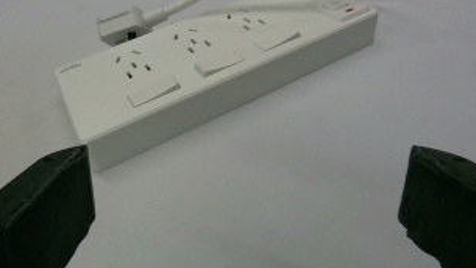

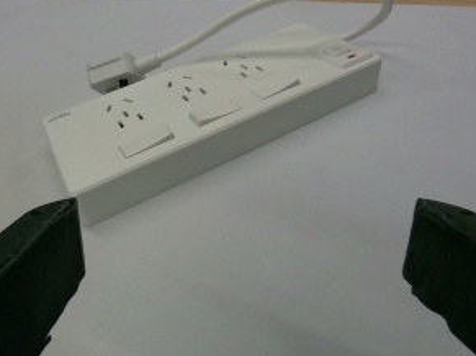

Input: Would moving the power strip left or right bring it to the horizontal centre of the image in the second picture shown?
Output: Right.
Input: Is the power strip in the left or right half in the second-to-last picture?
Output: Left.
